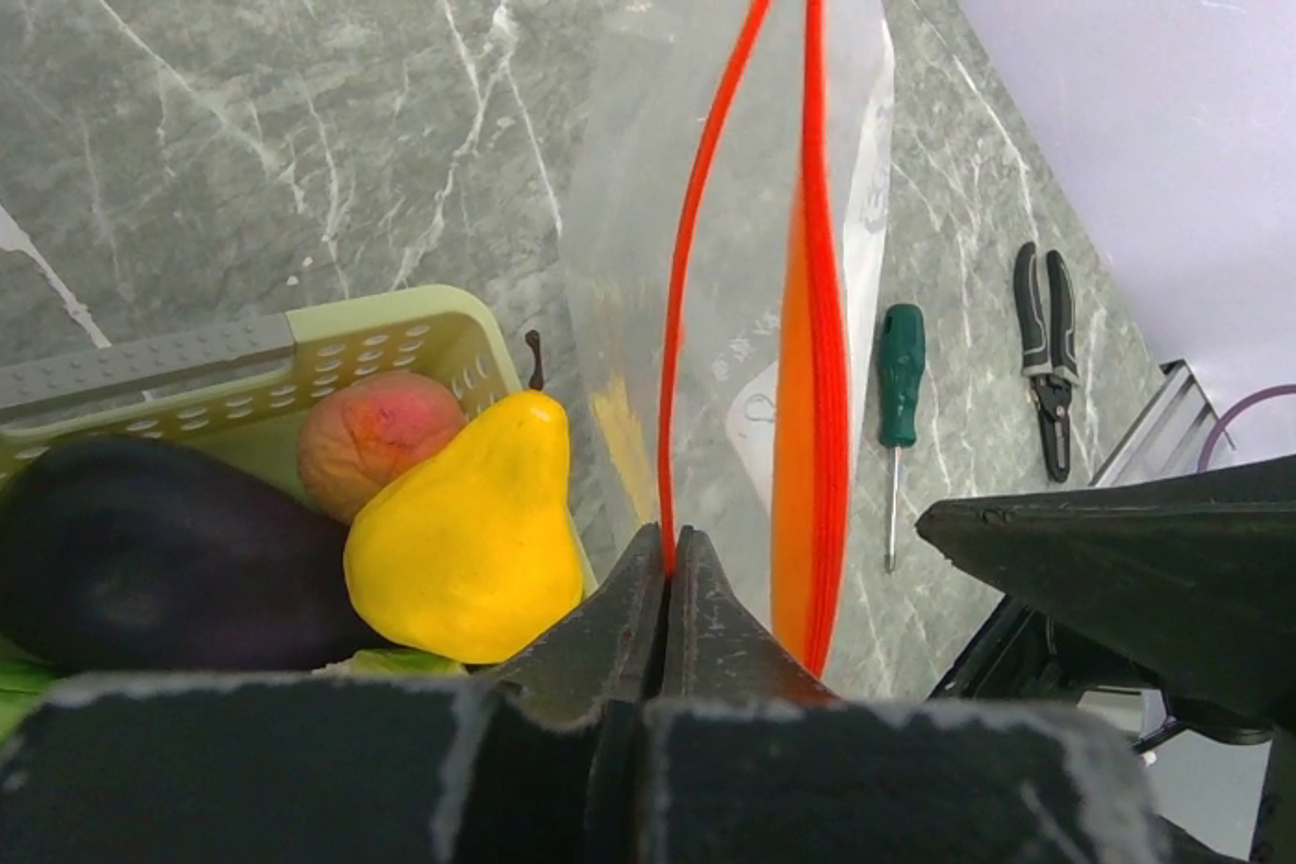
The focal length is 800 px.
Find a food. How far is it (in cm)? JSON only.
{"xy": [460, 560], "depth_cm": 23.5}
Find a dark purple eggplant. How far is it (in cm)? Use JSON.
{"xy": [154, 566], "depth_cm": 23.0}
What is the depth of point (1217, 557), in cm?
13.1
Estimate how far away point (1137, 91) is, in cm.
57.1
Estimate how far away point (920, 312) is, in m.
0.48
